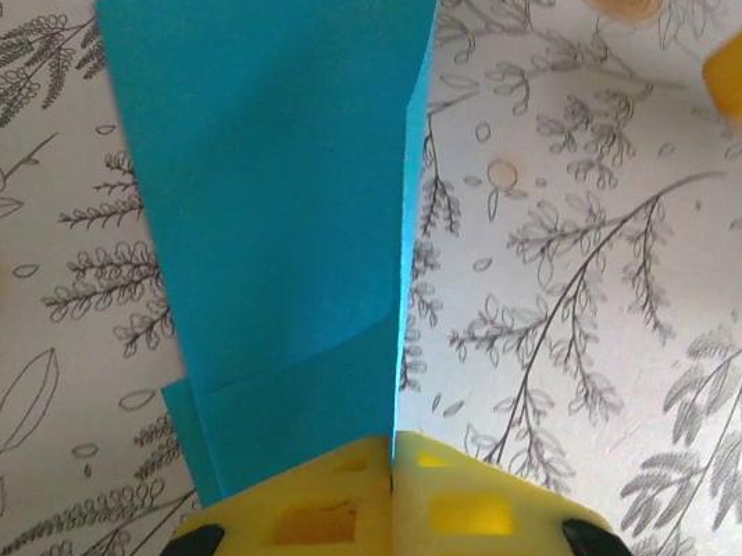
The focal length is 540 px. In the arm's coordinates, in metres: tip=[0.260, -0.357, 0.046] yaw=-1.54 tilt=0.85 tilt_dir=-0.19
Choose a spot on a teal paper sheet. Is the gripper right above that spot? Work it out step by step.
Teal paper sheet: at (268, 75)
Spot straight below the gripper: (362, 464)
Gap right in the image ~ -0.027 m
Gap up in the image ~ 0.097 m
Image right, in the arm's axes = (cos(yaw), sin(yaw)) = (cos(-1.54), sin(-1.54)) = (0.031, -1.000)
Image up, in the arm's axes = (-sin(yaw), cos(yaw)) = (1.000, 0.031)
Move = gap right * image right + gap up * image up = -0.027 * (0.031, -1.000) + 0.097 * (1.000, 0.031) = (0.096, 0.030) m
Target = tip + move = (0.260, -0.357) + (0.096, 0.030) = (0.356, -0.327) m
Length of the move = sqrt(0.096**2 + 0.030**2) = 0.101 m
Lined up (within 0.02 m)? 0.101 >= 0.02, so no
